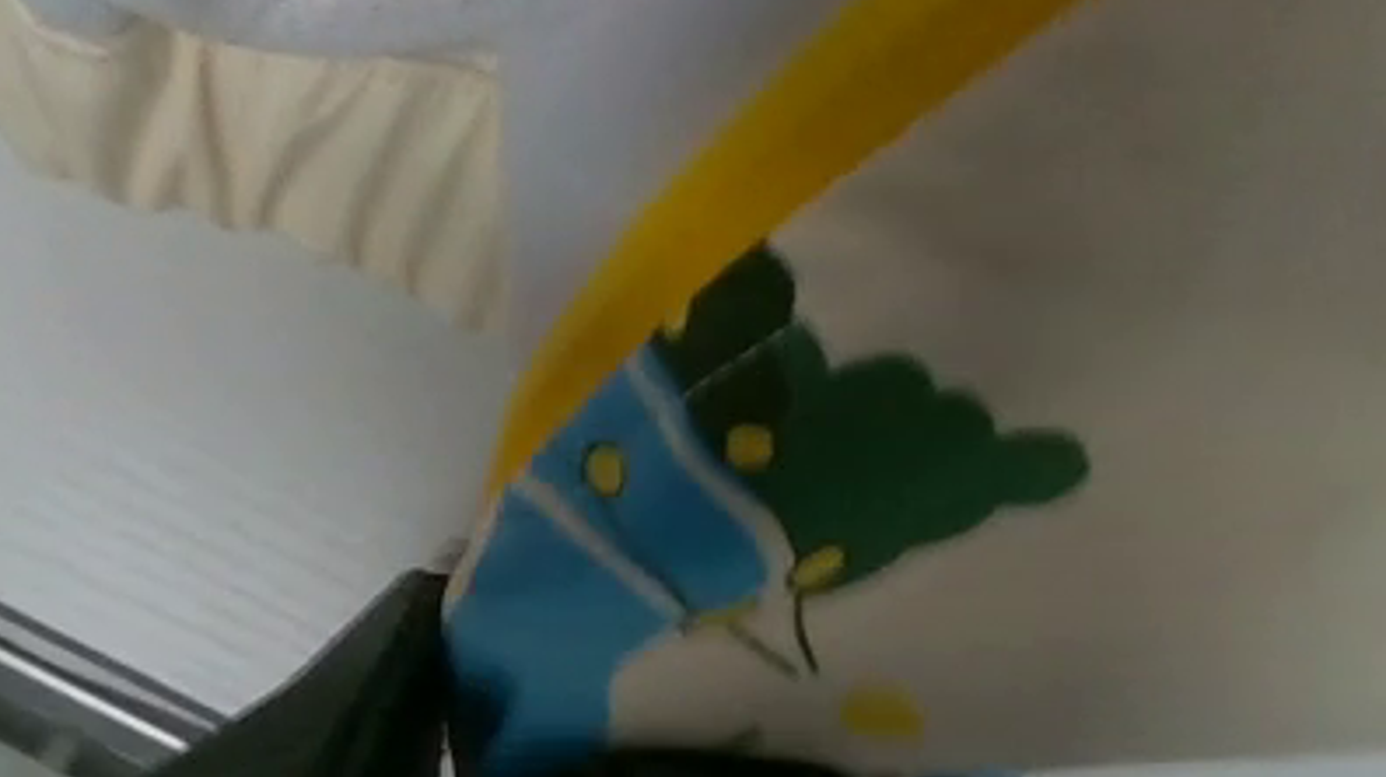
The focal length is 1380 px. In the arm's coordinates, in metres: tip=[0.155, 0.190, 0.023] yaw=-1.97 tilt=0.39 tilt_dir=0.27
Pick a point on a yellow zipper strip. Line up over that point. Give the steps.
Yellow zipper strip: pixel (824, 113)
Going straight down, the gripper lands at: (553, 551)
Error right in the picture ≈ 0.027 m
Error up in the picture ≈ 0.064 m
Picture right, in the arm's axes = (cos(yaw), sin(yaw)) = (cos(-1.97), sin(-1.97)) = (-0.389, -0.921)
Picture up, in the arm's axes = (-sin(yaw), cos(yaw)) = (0.921, -0.389)
Move = error right × picture right + error up × picture up = 0.027 × (-0.389, -0.921) + 0.064 × (0.921, -0.389) = (0.048, -0.050) m
New position = tip + move = (0.155, 0.190) + (0.048, -0.050) = (0.203, 0.140) m
Length of the move = √(0.048² + (-0.050)²) = 0.069 m
Lined up before the move (within 0.02 m)? 0.069 ≥ 0.02, so no
